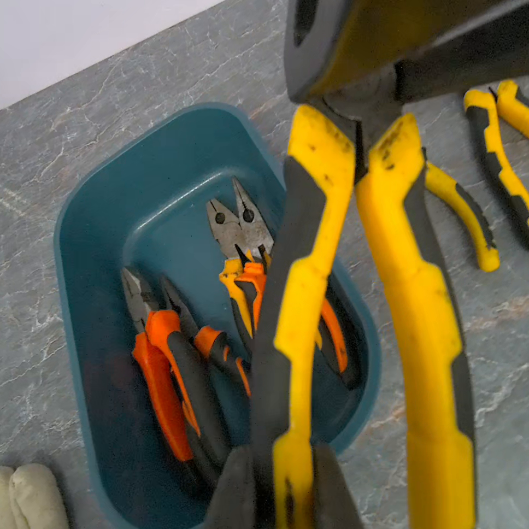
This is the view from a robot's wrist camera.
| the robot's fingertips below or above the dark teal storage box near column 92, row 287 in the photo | below |
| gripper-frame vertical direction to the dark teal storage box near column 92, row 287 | down |
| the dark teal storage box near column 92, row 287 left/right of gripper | left |
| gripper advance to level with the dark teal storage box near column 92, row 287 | 17.0 centimetres |
